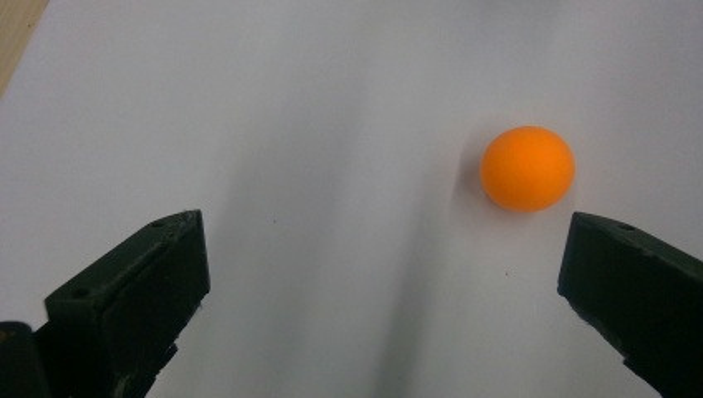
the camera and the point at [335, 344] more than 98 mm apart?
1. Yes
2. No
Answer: 1.
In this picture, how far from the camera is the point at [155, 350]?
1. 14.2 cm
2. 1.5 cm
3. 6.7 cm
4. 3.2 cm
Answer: 3.
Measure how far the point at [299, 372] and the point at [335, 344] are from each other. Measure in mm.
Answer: 24 mm
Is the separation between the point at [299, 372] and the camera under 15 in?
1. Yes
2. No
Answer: 1.
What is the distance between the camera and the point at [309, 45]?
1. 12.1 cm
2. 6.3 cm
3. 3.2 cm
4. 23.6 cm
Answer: 4.
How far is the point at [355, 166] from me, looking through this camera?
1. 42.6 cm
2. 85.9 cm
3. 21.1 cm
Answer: 3.
